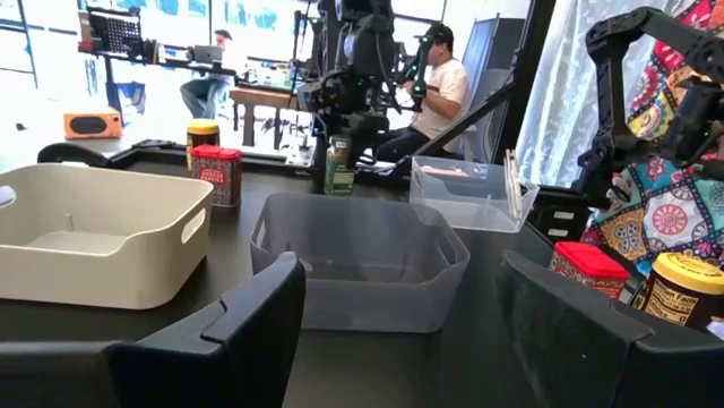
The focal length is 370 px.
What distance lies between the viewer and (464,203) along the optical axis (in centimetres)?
67.0

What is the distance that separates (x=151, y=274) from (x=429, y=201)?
45.2 cm

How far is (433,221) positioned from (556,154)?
7.343 feet

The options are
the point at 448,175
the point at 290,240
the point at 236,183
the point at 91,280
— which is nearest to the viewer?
the point at 91,280

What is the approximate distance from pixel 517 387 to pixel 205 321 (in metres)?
0.377

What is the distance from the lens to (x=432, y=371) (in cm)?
36.3

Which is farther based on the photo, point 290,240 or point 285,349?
point 290,240

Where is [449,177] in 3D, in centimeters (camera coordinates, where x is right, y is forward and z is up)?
(16.7, 72.7, 6.0)

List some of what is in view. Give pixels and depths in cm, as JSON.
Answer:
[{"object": "table", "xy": [368, 368], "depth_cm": 35.0}]

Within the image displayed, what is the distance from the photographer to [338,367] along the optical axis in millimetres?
348

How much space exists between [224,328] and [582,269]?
38.7 centimetres

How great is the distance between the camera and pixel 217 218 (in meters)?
0.592

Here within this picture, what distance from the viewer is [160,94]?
3181 millimetres

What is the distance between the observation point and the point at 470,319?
17.54 inches

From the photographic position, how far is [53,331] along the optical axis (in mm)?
346

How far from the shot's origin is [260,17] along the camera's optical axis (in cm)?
314.5

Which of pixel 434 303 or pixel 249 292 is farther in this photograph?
pixel 434 303

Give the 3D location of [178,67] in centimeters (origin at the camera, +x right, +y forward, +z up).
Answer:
(-153.9, 298.6, 115.1)
